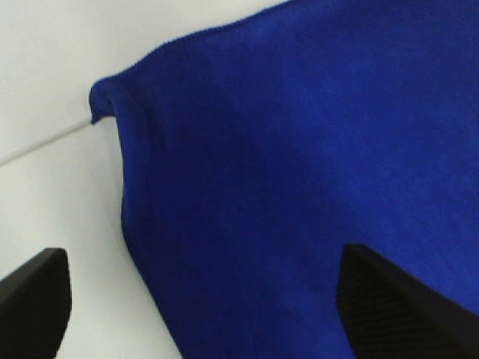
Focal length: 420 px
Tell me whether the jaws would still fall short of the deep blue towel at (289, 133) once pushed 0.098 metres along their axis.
yes
